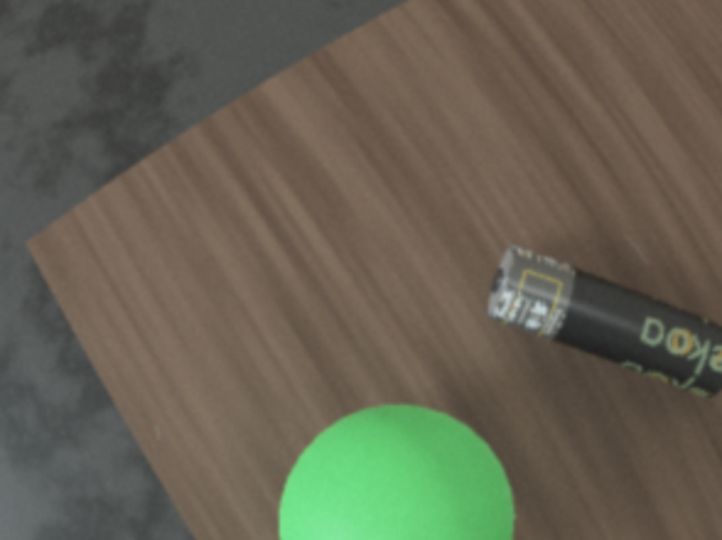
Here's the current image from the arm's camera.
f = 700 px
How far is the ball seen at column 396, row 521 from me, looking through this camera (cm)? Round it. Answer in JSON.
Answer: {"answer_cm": 13}
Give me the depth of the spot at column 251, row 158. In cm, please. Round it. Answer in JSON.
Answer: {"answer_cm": 21}
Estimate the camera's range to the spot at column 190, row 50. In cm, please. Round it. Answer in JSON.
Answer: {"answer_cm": 21}
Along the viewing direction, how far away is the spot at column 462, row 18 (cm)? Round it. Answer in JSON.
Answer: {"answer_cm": 21}
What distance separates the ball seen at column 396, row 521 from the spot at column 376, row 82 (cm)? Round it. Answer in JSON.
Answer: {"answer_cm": 13}
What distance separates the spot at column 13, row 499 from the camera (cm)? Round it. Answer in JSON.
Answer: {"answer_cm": 19}
